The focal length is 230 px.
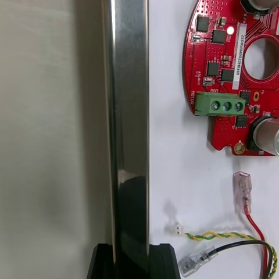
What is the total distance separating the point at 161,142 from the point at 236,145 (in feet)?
0.16

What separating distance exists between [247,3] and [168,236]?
0.14 m

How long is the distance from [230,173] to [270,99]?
52 millimetres

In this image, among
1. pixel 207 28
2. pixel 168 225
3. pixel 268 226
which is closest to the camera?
pixel 207 28

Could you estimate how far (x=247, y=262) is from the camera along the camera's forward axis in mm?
169

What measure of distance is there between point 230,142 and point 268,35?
0.218 feet

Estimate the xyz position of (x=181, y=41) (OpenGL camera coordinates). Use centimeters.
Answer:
(2.3, 5.3, -12.4)

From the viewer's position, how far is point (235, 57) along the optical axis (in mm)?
131

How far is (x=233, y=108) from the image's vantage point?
0.429 ft

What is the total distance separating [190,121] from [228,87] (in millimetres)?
29

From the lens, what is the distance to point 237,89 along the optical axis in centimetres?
13.4

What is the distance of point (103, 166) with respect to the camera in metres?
0.13

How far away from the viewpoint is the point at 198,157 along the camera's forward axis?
14.1 cm

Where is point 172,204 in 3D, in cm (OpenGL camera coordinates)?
(2.0, -4.0, -14.2)

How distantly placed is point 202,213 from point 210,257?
30mm

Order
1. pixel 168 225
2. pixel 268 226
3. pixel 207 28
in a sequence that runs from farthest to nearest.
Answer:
pixel 268 226, pixel 168 225, pixel 207 28

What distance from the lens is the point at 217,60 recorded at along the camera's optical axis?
0.424 ft

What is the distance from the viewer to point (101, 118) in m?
0.12

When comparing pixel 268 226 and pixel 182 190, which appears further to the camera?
pixel 268 226

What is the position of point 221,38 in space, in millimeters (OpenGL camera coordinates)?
(45, 56, -127)

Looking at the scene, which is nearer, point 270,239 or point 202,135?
point 202,135

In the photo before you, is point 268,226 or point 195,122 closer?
point 195,122

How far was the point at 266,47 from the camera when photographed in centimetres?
13.8
